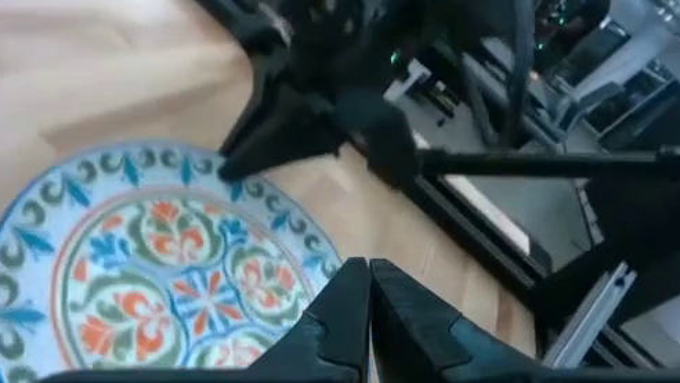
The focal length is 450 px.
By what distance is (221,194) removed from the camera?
0.962 ft

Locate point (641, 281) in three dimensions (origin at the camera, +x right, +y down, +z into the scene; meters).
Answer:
(0.289, 0.086, 0.432)

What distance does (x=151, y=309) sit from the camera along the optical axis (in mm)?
219

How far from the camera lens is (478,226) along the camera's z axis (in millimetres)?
519

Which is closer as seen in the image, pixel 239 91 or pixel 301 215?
pixel 301 215

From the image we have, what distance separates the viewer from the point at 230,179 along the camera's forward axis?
0.965 feet

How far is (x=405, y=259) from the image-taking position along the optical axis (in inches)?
15.89

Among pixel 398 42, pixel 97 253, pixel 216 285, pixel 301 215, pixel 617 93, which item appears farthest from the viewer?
pixel 617 93

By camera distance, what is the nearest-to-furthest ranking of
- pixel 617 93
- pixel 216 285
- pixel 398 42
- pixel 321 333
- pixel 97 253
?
pixel 321 333, pixel 97 253, pixel 216 285, pixel 398 42, pixel 617 93

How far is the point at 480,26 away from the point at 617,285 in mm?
319

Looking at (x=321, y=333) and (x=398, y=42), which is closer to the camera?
(x=321, y=333)

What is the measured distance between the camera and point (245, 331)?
0.798ft

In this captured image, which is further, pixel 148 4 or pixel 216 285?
pixel 148 4

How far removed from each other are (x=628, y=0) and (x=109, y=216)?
422.9cm

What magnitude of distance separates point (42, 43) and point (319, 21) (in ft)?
0.643

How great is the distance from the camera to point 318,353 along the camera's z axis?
0.200 feet

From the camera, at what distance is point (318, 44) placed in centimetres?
26.8

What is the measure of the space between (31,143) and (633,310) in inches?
20.92

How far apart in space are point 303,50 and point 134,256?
0.153 meters

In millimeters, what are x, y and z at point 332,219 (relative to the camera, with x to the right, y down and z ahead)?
(-7, 23, 375)

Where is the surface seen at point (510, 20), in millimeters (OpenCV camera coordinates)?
(91, -91, 241)

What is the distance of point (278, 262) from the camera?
0.959 ft

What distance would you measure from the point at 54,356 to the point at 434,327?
177 millimetres
